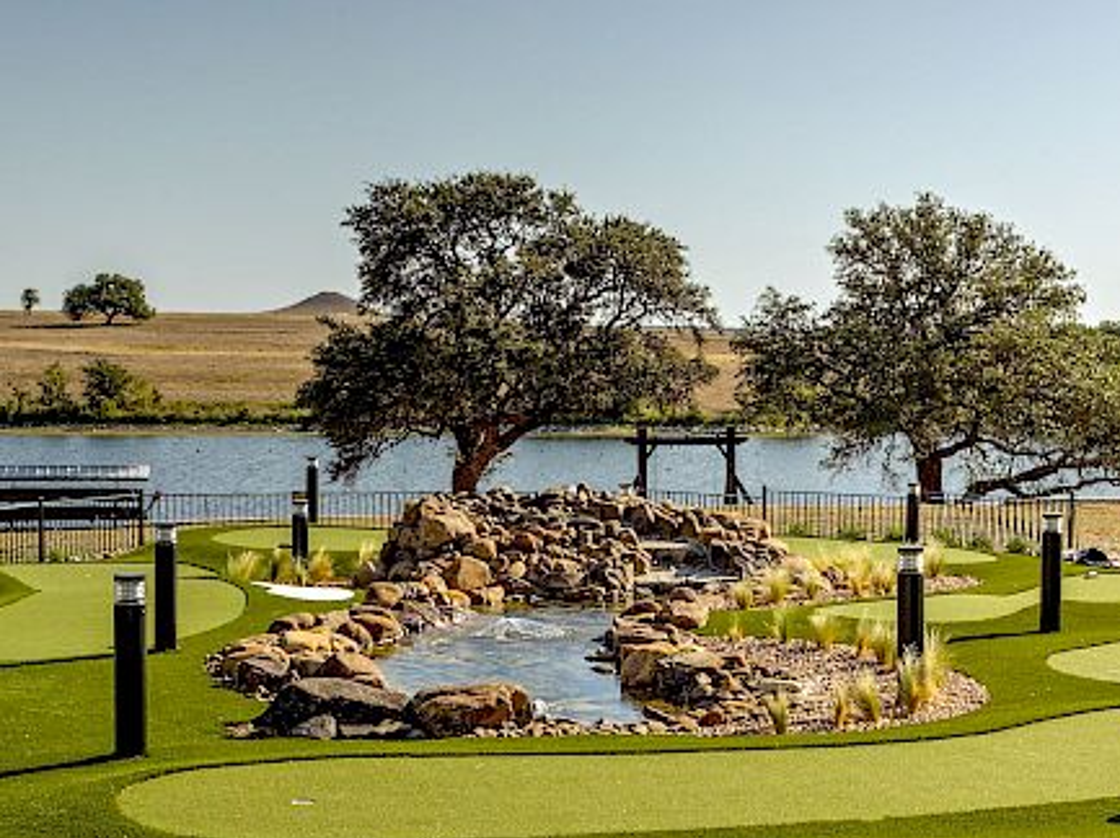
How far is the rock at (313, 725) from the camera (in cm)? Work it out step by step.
Edge pixels: (290, 729), (338, 729)
Actual span ≈ 31.8 cm
Span in pixels = 338 - 290 = 48 px
Focal length ≈ 1650 px
Distance from the camera = focal length × actual span / span in pixels = 1650 × 31.8 / 48 = 1093.1 cm
